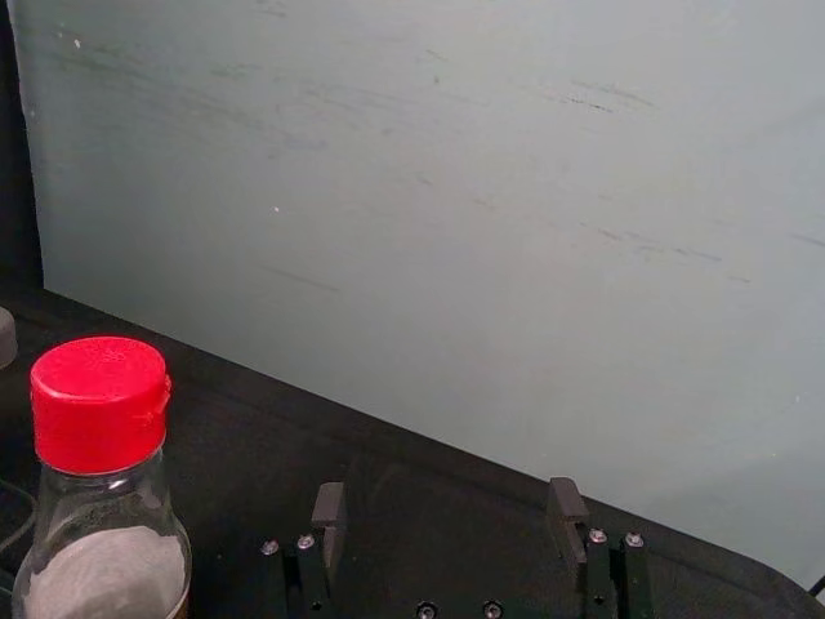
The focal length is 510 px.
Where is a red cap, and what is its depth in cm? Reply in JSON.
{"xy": [98, 387], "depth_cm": 11.8}
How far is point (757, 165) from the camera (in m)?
0.533
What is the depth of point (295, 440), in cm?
36.9
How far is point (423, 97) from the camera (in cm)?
59.4
